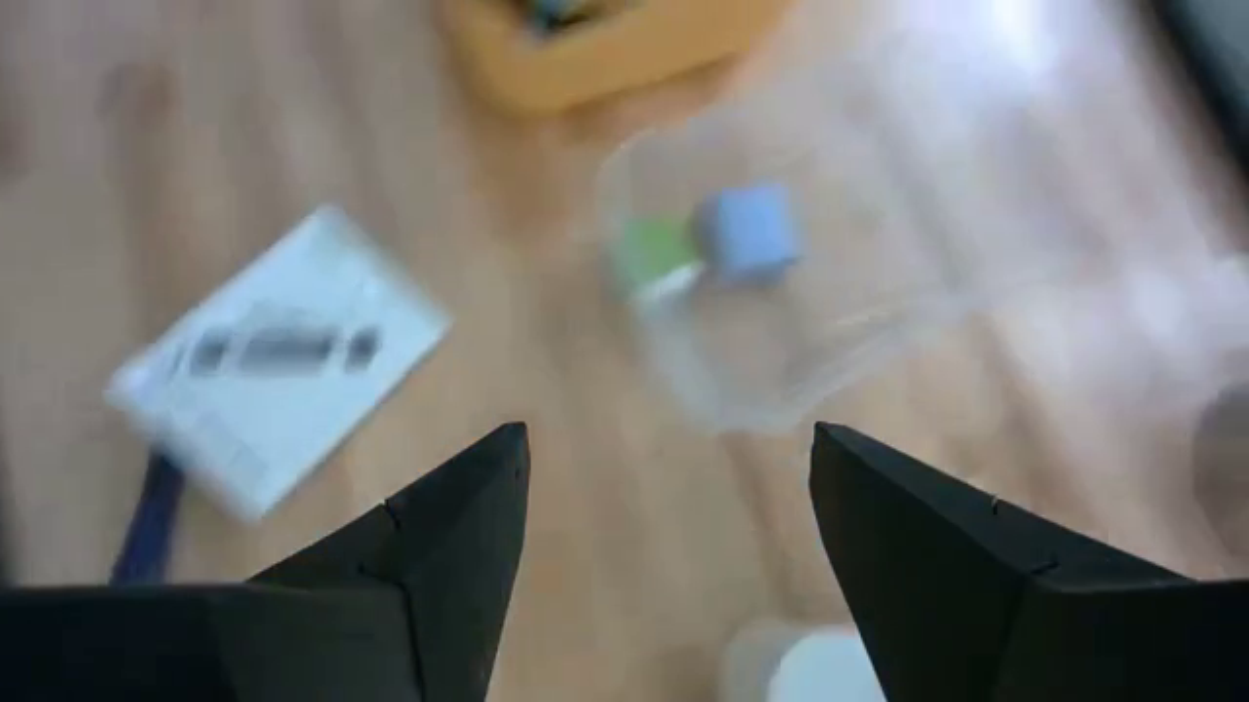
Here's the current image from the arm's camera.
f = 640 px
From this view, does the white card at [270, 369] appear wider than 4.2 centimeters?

yes

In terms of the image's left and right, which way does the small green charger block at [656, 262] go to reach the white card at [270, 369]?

left

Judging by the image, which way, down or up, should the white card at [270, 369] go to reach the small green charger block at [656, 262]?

up

